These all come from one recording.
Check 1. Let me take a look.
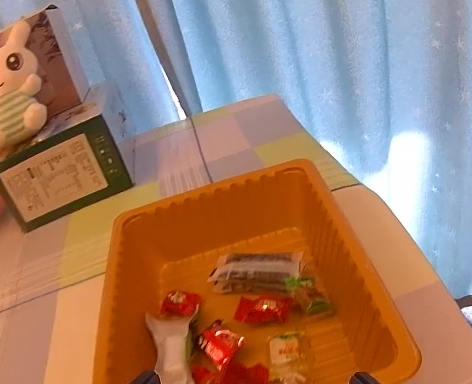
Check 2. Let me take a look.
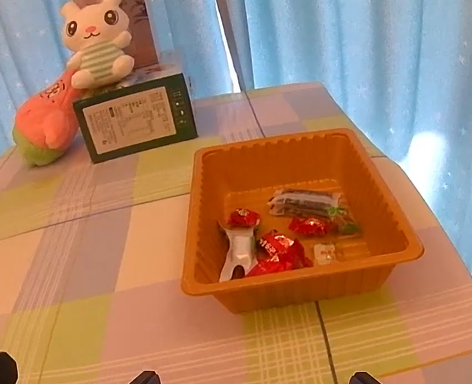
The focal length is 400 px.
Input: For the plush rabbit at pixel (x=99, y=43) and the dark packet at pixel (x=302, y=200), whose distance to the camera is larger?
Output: plush rabbit
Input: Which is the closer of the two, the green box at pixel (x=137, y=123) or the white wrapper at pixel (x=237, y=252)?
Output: white wrapper
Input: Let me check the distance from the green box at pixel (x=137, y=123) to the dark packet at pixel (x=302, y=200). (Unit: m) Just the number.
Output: 0.363
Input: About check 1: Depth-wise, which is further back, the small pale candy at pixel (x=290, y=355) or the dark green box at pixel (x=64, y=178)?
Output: dark green box
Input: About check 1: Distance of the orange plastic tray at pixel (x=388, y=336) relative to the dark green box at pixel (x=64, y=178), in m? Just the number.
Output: 0.509
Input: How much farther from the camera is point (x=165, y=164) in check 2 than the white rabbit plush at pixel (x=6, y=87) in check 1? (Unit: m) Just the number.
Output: 0.146
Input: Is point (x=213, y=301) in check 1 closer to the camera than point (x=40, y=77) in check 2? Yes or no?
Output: Yes
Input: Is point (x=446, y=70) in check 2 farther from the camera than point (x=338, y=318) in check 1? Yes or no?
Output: Yes
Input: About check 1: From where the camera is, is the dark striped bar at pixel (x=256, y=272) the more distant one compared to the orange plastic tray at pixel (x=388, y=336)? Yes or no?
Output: Yes
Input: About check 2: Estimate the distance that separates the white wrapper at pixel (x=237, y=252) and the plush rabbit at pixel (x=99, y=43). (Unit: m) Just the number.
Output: 0.477
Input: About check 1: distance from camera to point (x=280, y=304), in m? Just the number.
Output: 0.335
